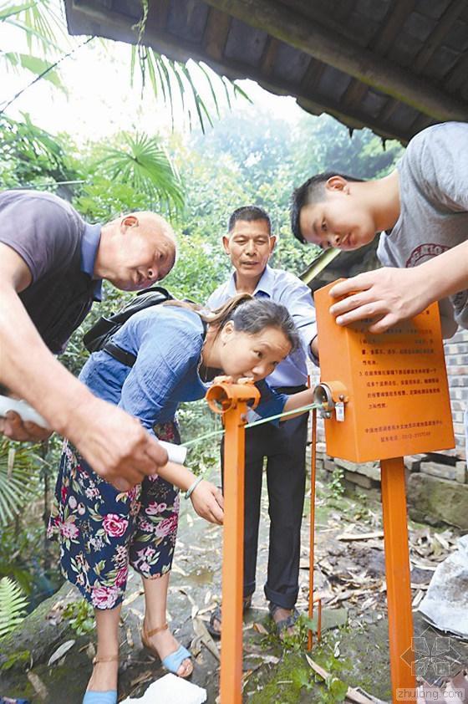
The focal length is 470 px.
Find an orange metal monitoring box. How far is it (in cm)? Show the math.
Pixel: (384, 385)
Edges: (334, 282), (413, 452)
Size in pixels = √((413 − 334)² + (452 − 282)²) = 187 px
Physical size ≈ 45.2 cm
Depth = focal length × physical size ÷ size in pixels = 470 × 45.2 ÷ 187 = 113.6 cm
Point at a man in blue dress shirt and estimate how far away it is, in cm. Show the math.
Pixel: (271, 436)
Edges: (261, 209), (281, 630)
Size in pixels = √((281 − 261)² + (630 − 209)²) = 421 px
Physical size ≈ 165.5 cm
Depth = focal length × physical size ÷ size in pixels = 470 × 165.5 ÷ 421 = 184.8 cm
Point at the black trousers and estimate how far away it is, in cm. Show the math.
Pixel: (280, 504)
Edges: (273, 603), (278, 389)
Size in pixels = √((278 − 273)² + (603 − 389)²) = 214 px
Physical size ≈ 83.1 cm
Depth = focal length × physical size ÷ size in pixels = 470 × 83.1 ÷ 214 = 182.5 cm
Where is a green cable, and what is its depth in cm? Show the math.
Pixel: (252, 423)
Edges: (182, 443), (319, 405)
Size in pixels = √((319 − 182)² + (443 − 405)²) = 142 px
Physical size ≈ 34.1 cm
Depth = focal length × physical size ÷ size in pixels = 470 × 34.1 ÷ 142 = 112.9 cm
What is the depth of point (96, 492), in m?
1.458
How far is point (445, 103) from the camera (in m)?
1.786
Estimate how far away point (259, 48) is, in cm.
166.9
